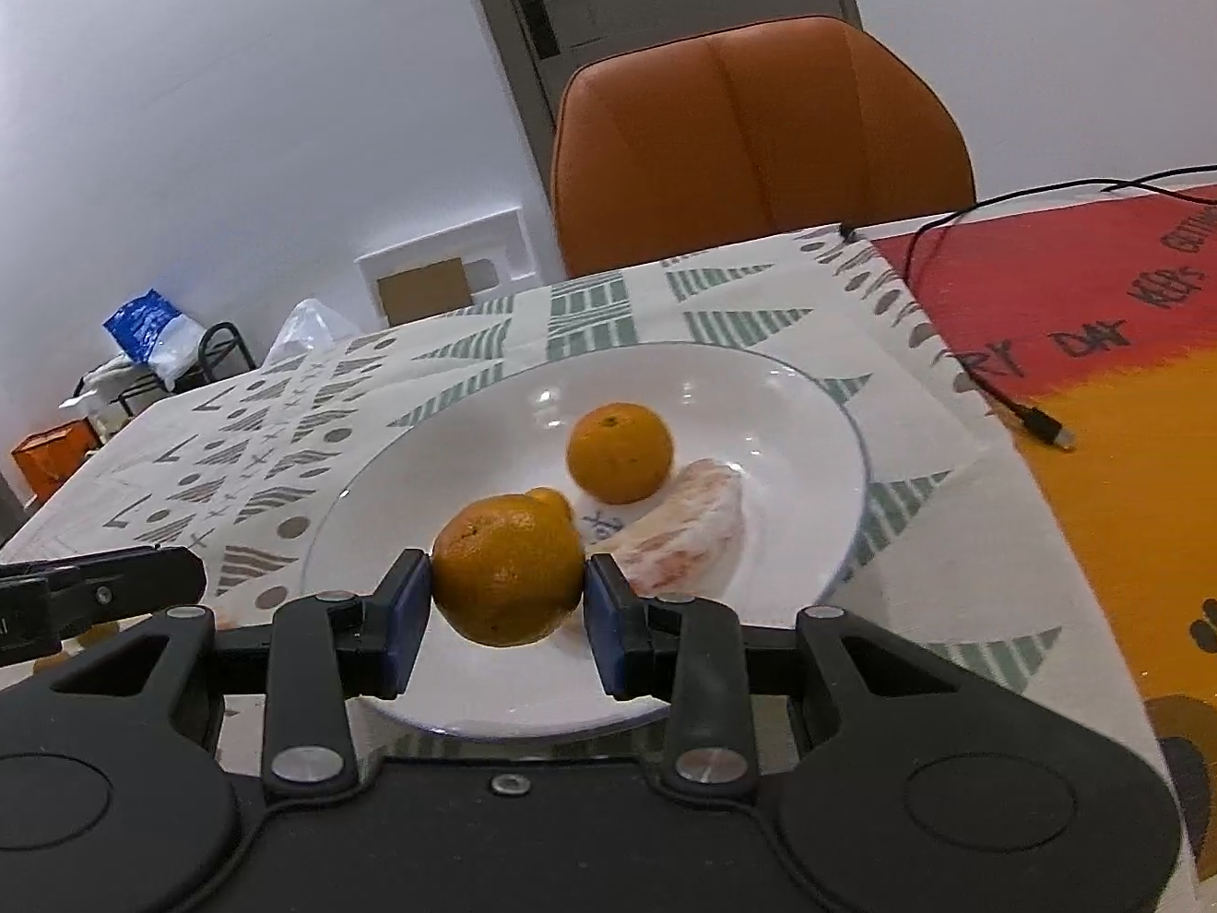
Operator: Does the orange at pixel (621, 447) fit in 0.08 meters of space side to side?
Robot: yes
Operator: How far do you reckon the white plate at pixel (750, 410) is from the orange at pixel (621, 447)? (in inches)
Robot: I get 2.1 inches.
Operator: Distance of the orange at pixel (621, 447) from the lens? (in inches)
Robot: Around 10.2 inches.
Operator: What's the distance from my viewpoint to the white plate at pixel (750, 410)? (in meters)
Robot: About 0.261 meters.
